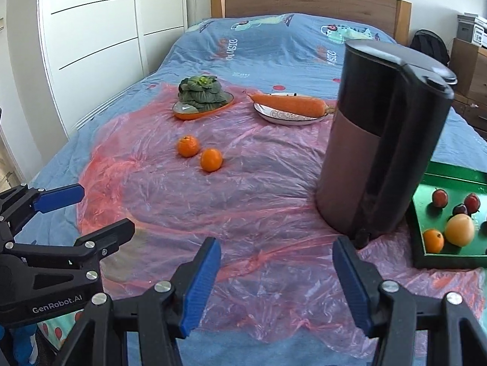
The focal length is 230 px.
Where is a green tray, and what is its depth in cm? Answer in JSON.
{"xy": [457, 180], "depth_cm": 37.2}
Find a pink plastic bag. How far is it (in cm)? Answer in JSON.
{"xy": [277, 284], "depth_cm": 23.8}
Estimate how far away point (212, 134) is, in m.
0.476
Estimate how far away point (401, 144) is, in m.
0.149
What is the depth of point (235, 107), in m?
0.553
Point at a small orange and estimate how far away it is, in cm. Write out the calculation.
Pixel: (210, 161)
Opposite edges: (211, 148), (211, 171)
Apparent size = 171 − 148 = 23 px
True size ≈ 4.1 cm
Distance = focal length × true size / apparent size = 230 × 4.1 / 23 = 41.0 cm
